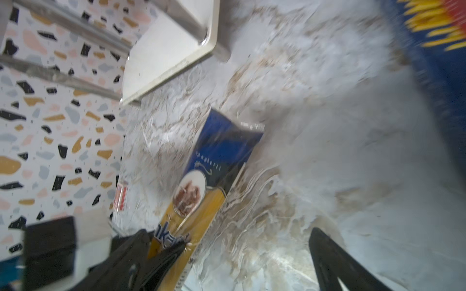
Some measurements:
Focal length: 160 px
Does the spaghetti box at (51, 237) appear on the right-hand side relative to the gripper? No
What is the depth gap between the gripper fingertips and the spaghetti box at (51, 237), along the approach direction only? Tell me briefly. Close to 1.0cm.
